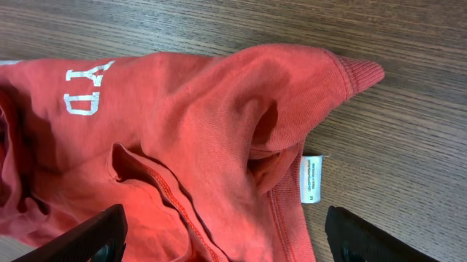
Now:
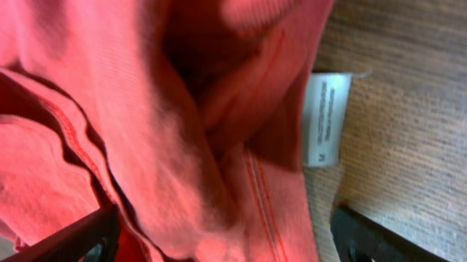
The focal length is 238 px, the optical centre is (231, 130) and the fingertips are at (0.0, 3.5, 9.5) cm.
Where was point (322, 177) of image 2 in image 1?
[312, 209]
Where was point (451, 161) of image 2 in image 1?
[376, 198]
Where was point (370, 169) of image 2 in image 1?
[337, 203]
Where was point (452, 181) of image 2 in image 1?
[378, 208]
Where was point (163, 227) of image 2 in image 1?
[231, 239]
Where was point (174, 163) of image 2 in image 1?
[246, 205]
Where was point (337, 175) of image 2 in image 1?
[321, 207]
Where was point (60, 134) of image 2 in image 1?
[158, 189]
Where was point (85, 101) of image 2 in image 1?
[177, 170]
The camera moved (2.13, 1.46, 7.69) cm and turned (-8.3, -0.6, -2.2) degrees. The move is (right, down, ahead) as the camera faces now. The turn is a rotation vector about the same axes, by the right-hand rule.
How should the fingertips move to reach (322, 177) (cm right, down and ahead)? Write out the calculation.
In image 1: (312, 209)
Lens distortion: small, but the point shifts too little to triangulate reliably
Estimated depth ≈ 9.2 cm
Right of the camera = (x − centre x) × depth ÷ focal length = (322 − 231) × 9.2 ÷ 238 = 3.5 cm
Down from the camera = (y − centre y) × depth ÷ focal length = (177 − 130) × 9.2 ÷ 238 = 1.8 cm
From the fingertips = (right, down, depth) − fingertips = (3.5, 1.8, 9.2) − (0.0, 3.5, 9.5) = (3.5, -1.7, -0.3) cm
Would closing now pinch that exact spot? maybe
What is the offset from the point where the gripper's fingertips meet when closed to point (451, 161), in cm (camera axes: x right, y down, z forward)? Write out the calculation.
In image 1: (376, 198)
Lens distortion: small
Corrected for the turn = (376, 198) rotated by (8.3, 0.6, 2.2) degrees = (373, 168)
Shift in x = 373 − 451 = -78 px
Pixels from centre = 373 − 231 = 142 px
Depth = (focal length × move right − pixels from centre × move ahead) ÷ shift = (238 × 2.13 − 142 × 7.69) ÷ (-78) = (506.94 − 1091.98) ÷ (-78) = -585.04 ÷ (-78) = 7.5 cm
Right of the camera = (x − centre x) × depth ÷ focal length = (451 − 231) × 7.5 ÷ 238 = 6.9 cm
Down from the camera = (y − centre y) × depth ÷ focal length = (161 − 130) × 7.5 ÷ 238 = 1.0 cm
From the fingertips = (right, down, depth) − fingertips = (6.9, 1.0, 7.5) − (0.0, 3.5, 9.5) = (6.9, -2.5, -2.0) cm
Would closing now pinch that exact spot? no
